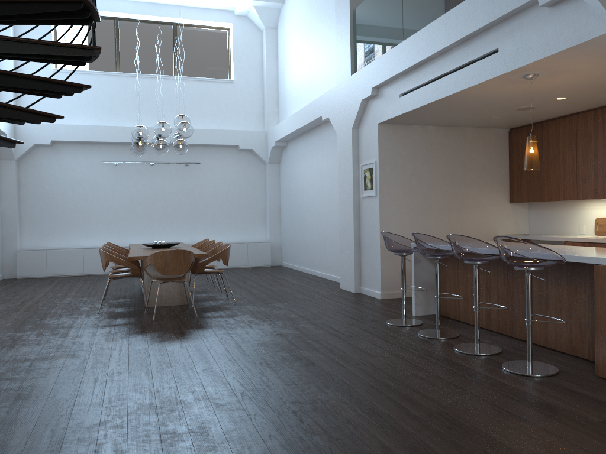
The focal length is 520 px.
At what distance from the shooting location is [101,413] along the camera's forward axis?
323cm

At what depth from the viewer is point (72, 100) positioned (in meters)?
11.9

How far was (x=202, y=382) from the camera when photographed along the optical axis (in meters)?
3.82

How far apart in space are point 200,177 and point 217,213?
37.5 inches

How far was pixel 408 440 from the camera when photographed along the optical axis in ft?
9.03

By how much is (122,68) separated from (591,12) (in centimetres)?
1095

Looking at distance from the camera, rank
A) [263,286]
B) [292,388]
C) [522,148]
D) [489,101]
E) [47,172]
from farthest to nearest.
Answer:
[47,172] > [263,286] > [522,148] > [489,101] > [292,388]

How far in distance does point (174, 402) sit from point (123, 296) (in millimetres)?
5259

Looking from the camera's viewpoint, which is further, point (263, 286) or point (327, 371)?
point (263, 286)

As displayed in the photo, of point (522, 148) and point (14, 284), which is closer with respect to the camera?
point (522, 148)

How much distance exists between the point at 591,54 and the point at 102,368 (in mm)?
4775

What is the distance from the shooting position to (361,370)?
4031mm

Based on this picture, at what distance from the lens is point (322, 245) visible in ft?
33.9

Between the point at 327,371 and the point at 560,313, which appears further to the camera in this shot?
the point at 560,313

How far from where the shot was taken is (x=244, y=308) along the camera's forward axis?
689 centimetres

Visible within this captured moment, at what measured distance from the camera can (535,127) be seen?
7.59 meters

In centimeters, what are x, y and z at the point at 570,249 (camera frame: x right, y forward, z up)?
(235, 460, -19)

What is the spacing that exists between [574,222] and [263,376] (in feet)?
18.2

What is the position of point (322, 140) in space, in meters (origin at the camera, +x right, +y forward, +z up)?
(0.37, 10.19, 1.67)

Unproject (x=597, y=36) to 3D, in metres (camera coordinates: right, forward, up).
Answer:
(2.21, 3.94, 1.43)

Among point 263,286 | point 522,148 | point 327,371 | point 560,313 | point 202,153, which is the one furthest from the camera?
point 202,153

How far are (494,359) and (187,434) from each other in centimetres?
258

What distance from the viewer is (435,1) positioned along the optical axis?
19.4ft
